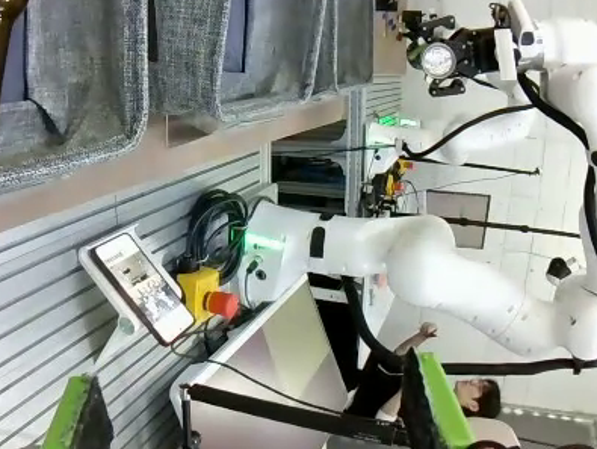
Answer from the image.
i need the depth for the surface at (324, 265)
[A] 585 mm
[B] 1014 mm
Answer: B
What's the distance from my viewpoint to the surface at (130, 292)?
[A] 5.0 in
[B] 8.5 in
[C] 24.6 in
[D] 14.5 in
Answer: C
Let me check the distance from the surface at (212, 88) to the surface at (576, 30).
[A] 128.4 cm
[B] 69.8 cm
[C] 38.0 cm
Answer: B
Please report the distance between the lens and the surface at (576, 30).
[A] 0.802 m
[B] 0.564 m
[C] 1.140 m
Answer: A
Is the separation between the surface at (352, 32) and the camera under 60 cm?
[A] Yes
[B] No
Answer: B
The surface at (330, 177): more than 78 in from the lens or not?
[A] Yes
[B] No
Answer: A
